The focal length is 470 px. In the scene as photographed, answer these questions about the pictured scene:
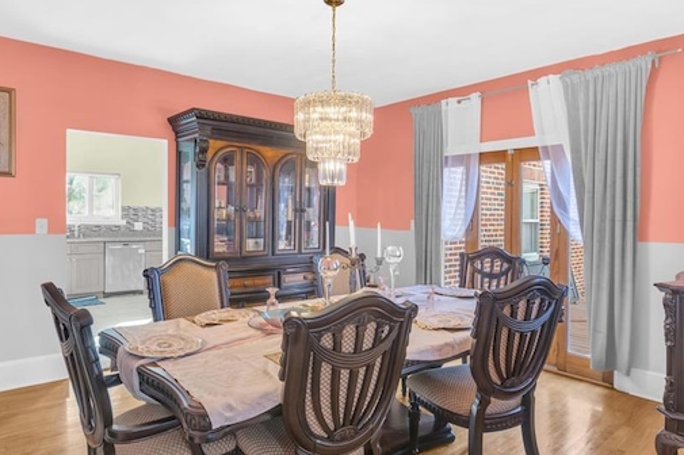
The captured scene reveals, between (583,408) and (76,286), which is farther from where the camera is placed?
(76,286)

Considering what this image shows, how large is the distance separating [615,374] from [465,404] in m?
2.11

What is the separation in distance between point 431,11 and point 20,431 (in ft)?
11.5

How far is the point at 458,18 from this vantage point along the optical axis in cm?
303

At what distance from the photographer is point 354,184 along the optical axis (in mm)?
5634

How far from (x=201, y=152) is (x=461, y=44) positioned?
213cm

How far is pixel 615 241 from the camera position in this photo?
3517 mm

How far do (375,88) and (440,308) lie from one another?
2648 mm

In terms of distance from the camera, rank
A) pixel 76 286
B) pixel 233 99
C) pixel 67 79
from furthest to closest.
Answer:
pixel 76 286
pixel 233 99
pixel 67 79

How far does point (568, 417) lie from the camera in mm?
3065

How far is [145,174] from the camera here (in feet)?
25.0

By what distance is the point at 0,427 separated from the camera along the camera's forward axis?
266 cm

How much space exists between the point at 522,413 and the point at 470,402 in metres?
0.25

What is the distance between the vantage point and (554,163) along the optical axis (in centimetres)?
389

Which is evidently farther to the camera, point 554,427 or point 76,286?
point 76,286

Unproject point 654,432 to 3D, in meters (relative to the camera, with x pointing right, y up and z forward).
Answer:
(1.86, -1.22, 2.86)

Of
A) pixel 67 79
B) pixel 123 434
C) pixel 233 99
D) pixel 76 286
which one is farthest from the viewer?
pixel 76 286

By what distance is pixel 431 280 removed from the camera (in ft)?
15.4

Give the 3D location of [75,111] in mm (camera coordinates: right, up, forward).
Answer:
(-2085, 903, 3594)

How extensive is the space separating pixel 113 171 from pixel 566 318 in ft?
21.6

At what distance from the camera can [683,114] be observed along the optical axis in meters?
3.36

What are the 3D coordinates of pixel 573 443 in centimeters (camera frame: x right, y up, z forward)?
(131, -123, 271)

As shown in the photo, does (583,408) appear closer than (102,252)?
Yes
